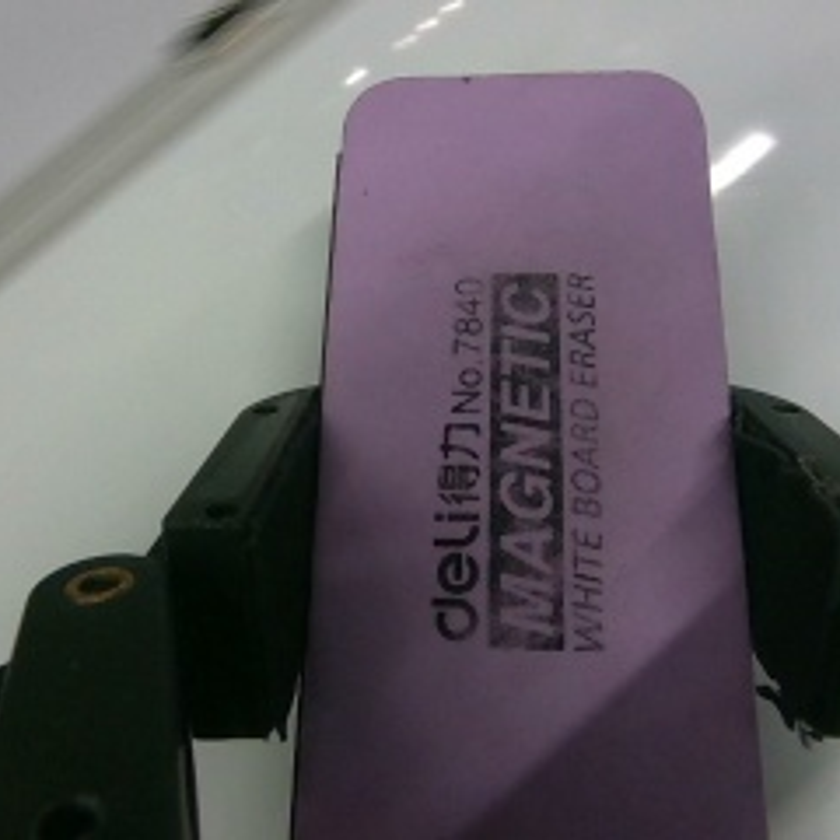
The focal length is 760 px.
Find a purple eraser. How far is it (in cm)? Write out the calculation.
Pixel: (530, 691)
Edges: (323, 456), (729, 456)
Size in the image = 729 - 323 = 406 px
Actual size ~ 4.4 cm
Depth = focal length * actual size / size in the image = 760 * 4.4 / 406 = 8.2 cm
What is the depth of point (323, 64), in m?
0.152
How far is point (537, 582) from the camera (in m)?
0.079
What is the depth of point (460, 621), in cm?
7.8
